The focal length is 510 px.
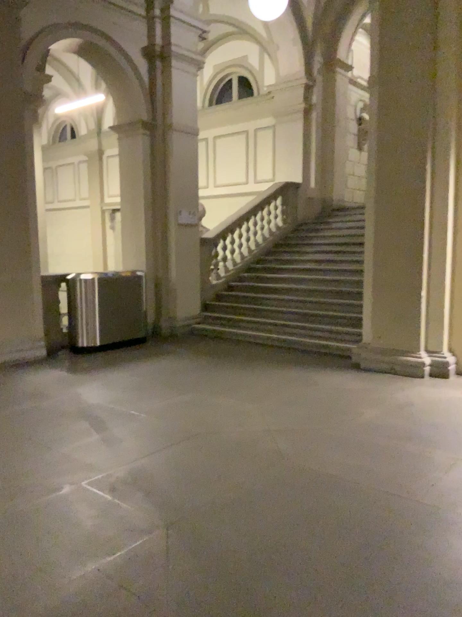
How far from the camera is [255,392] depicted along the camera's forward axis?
4.71 m

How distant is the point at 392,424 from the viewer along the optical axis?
390 cm

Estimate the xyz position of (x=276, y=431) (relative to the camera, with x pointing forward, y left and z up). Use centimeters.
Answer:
(378, -34, -95)

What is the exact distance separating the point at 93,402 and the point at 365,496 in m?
2.54

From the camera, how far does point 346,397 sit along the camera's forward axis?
4.56 metres

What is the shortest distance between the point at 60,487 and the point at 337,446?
179 cm

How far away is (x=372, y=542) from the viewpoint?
7.77 ft

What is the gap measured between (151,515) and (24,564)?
626 mm

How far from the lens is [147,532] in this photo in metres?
2.45

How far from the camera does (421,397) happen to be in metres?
4.52

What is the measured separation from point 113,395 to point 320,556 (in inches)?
111

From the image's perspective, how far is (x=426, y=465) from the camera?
3189 mm

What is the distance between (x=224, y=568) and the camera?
7.15 feet

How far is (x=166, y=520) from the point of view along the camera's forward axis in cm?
256

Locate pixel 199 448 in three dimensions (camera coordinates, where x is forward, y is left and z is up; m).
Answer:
(3.47, 0.20, -0.99)

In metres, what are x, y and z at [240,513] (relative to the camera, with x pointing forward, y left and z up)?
(2.62, -0.05, -1.08)

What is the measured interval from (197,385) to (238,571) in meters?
2.81
